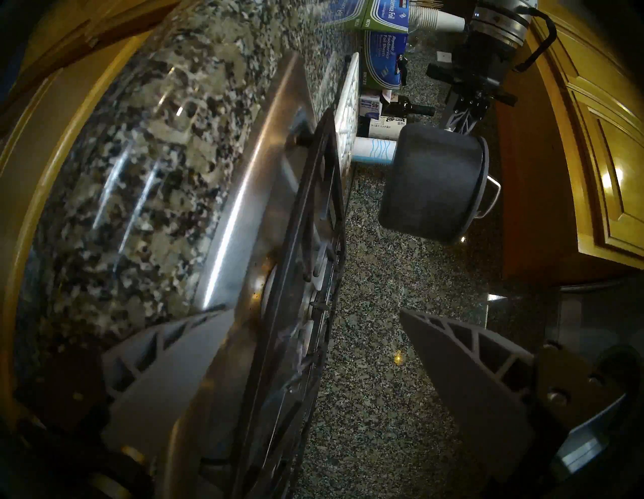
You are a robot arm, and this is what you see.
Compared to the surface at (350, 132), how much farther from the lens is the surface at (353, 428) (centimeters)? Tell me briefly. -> Close to 16.9 centimeters.
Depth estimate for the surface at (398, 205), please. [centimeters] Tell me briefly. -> The surface at (398, 205) sits about 29.4 centimeters away.
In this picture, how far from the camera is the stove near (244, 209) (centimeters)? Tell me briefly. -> Depth: 13.3 centimeters.
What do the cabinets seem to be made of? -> Varnished wood
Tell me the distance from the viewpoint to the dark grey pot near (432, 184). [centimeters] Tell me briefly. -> Estimated at 26.6 centimeters.
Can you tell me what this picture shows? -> It shows a sideways-tilted view of a kitchen with a gas stove, a speckled stone counter and backsplash, a dark pot, wooden cabinets, and two grey gripper fingers in the foreground.
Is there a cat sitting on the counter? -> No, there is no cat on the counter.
